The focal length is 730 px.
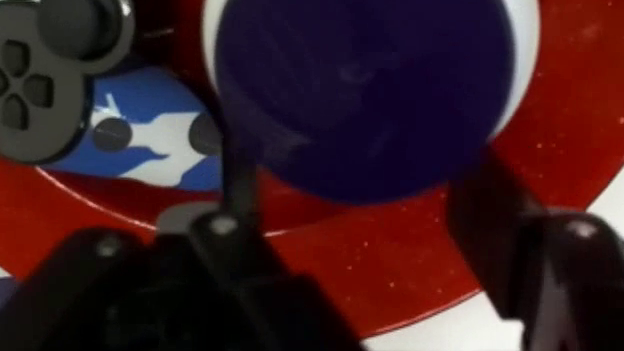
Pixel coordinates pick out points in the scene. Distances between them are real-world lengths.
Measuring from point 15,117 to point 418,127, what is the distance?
126mm

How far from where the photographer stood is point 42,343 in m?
0.09

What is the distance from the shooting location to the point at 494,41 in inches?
5.66

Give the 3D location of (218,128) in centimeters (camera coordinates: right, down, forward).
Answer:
(-3.0, -1.5, 23.2)

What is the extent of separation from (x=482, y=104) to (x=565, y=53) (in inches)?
3.24

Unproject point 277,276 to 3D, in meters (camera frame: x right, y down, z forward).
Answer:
(-0.005, 0.014, 0.105)

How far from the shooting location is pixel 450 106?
0.15 m

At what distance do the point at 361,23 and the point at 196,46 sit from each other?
0.326 feet

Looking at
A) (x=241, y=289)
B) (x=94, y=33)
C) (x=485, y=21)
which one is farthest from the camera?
(x=94, y=33)

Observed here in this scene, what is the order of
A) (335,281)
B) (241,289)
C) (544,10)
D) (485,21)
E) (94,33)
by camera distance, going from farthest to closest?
(335,281)
(544,10)
(94,33)
(485,21)
(241,289)

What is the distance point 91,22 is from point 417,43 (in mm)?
93

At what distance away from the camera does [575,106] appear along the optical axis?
22.1 centimetres

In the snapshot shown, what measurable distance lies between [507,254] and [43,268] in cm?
8.4

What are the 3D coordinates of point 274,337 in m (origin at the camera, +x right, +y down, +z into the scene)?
(-0.005, 0.020, 0.091)

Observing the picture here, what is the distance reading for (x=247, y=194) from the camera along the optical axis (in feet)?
0.45

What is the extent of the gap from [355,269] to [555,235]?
12.3cm

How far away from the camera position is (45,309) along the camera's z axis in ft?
0.32

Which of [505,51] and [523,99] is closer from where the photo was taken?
[505,51]

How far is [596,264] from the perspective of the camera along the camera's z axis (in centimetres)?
12.1

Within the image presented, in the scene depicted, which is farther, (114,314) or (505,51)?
(505,51)

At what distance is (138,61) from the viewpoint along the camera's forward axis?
0.692 ft

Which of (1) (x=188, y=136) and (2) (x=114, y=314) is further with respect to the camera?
(1) (x=188, y=136)

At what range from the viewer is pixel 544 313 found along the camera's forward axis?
0.409 ft
